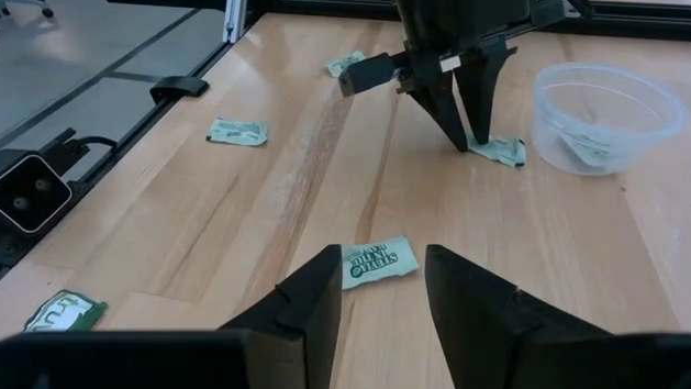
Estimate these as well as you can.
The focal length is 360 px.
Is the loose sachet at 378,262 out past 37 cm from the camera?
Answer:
no
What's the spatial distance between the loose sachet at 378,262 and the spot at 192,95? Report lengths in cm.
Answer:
28
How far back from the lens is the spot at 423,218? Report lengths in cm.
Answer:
26
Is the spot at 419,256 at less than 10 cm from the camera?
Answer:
no
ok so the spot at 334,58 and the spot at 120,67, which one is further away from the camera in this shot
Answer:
spot at 120,67
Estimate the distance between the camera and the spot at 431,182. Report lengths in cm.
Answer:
28
